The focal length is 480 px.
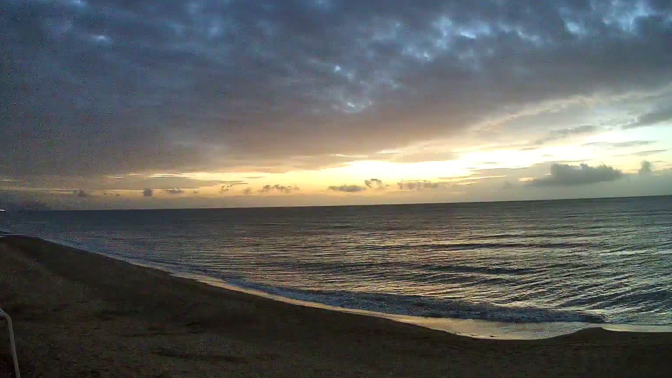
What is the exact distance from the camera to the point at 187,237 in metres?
71.5

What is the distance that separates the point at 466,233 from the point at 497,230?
669 centimetres

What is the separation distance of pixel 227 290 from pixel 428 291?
10379mm

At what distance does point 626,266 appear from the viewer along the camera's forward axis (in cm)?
3315

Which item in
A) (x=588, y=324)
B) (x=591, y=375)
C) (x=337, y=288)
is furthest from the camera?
(x=337, y=288)

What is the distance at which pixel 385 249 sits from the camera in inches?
1956

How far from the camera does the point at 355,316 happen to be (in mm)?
18430

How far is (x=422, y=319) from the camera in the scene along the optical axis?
19.1m

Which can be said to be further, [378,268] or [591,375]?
[378,268]

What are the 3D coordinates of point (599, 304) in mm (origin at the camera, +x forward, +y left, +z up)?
(21929, -11673, -5127)

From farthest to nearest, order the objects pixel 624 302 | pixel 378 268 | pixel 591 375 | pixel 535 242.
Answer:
1. pixel 535 242
2. pixel 378 268
3. pixel 624 302
4. pixel 591 375

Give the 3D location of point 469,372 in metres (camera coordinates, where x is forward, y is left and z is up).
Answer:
(12.12, -3.29, -4.53)

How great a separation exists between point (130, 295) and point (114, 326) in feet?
21.1

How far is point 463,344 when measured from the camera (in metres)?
14.9

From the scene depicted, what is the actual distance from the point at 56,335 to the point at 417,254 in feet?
113

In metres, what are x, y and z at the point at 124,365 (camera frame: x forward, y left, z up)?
(10.38, 4.66, -3.88)

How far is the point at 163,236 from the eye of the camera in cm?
7330

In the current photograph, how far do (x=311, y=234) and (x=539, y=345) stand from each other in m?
60.1

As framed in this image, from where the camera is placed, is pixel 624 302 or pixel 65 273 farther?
pixel 65 273

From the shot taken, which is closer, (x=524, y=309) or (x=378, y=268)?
(x=524, y=309)

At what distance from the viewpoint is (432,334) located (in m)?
15.9

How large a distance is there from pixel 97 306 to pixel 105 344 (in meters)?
7.18

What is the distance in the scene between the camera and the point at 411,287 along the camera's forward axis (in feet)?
87.2
